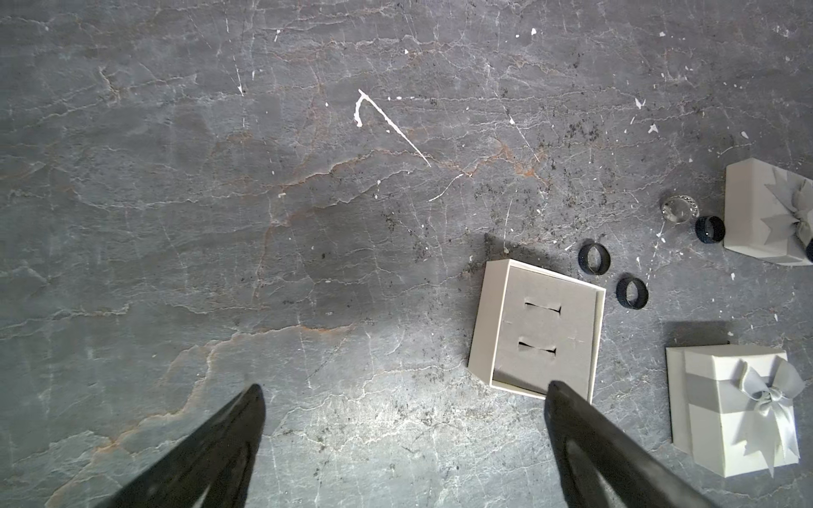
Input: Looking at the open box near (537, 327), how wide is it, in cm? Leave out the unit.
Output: 7.9
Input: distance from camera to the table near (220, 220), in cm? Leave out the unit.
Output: 17.4
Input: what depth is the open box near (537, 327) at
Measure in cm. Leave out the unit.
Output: 18.3
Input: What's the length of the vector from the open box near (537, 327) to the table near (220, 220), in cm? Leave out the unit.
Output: 20.8
